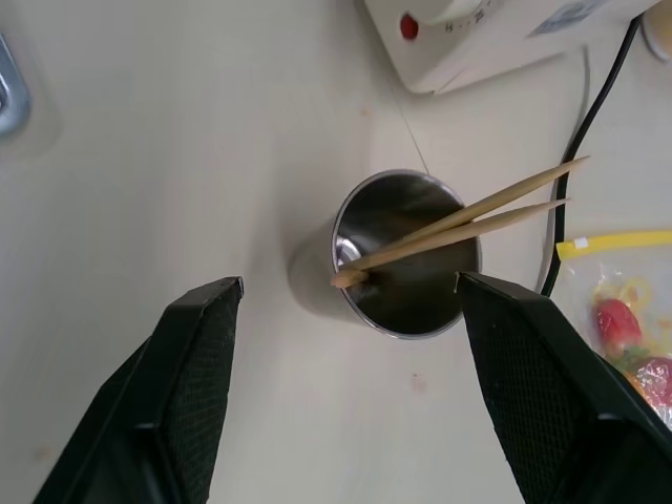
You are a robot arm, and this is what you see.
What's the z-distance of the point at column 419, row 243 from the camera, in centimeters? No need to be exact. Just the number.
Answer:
17
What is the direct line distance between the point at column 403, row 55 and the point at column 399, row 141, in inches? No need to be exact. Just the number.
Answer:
2
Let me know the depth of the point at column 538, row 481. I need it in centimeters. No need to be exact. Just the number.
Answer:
7
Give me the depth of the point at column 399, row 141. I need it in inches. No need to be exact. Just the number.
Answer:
10
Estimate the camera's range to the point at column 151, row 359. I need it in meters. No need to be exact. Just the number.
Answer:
0.06
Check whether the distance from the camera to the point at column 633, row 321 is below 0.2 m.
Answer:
No.
